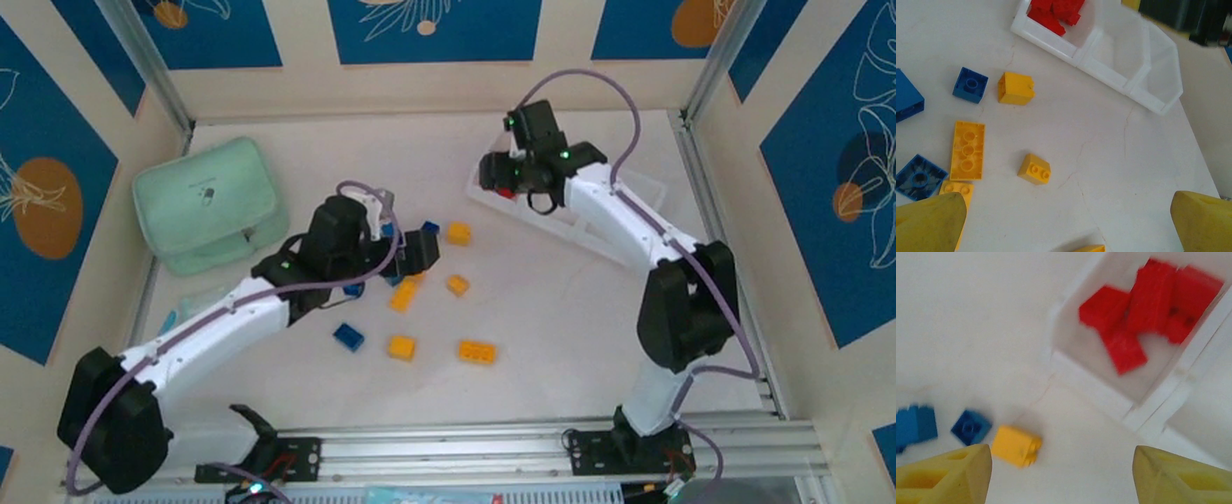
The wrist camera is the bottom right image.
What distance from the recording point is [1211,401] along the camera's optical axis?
24.0cm

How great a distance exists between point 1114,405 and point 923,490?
180mm

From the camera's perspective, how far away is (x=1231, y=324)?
0.579 ft

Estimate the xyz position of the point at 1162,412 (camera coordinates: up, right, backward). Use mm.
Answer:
(-27, 77, -191)

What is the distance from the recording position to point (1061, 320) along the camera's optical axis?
21.9 cm

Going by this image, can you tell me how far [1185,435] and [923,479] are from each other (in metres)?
0.23

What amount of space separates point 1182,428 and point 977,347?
10.00 inches

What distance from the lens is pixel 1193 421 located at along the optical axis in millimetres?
240

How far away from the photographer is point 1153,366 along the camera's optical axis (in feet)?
0.84

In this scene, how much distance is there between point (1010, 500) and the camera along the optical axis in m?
0.26

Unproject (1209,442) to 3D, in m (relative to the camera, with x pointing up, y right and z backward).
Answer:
(-0.062, 0.140, -0.234)

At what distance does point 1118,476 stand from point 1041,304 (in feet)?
0.70

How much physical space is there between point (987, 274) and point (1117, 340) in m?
0.20

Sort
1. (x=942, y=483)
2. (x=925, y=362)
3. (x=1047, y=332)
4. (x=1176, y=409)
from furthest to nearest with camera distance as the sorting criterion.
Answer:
(x=925, y=362) > (x=1047, y=332) > (x=1176, y=409) > (x=942, y=483)

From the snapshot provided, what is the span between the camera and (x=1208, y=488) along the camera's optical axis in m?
0.07

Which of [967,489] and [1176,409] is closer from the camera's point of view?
[967,489]

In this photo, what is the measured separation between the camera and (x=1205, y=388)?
0.24 metres

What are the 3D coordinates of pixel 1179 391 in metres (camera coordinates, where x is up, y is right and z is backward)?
(-0.010, 0.084, -0.176)

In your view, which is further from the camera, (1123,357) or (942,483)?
(1123,357)

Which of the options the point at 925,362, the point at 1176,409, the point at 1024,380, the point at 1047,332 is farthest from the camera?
the point at 925,362

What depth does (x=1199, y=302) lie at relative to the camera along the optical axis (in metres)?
0.22

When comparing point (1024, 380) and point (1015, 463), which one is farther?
point (1024, 380)
